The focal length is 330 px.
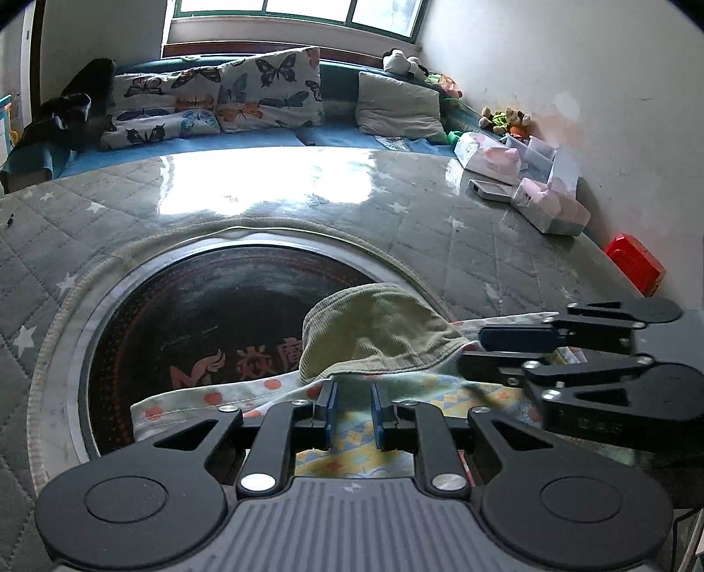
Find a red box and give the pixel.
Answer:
(634, 265)

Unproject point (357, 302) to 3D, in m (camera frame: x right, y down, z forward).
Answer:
(0.002, -0.005, 0.206)

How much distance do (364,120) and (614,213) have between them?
1.537 metres

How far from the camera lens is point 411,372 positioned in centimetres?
18.7

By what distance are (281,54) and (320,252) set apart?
170.5cm

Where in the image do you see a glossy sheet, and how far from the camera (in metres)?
(441, 212), 0.382 metres

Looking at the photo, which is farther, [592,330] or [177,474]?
[592,330]

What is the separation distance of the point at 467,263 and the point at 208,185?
0.947ft

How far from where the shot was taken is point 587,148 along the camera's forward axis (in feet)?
4.416

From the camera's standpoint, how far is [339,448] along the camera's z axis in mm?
147

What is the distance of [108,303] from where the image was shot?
0.608 ft

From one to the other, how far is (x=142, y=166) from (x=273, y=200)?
20.3 centimetres

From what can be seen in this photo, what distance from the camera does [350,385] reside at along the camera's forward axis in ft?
0.546

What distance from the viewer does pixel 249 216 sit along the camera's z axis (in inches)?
11.36

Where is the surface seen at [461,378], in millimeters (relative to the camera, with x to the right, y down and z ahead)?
(66, 42, 192)

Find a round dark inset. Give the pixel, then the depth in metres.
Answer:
[199,317], 0.201 metres

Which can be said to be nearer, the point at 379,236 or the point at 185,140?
the point at 379,236

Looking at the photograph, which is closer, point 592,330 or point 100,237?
point 592,330

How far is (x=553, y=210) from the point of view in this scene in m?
0.403

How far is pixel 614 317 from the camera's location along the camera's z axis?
0.529 feet
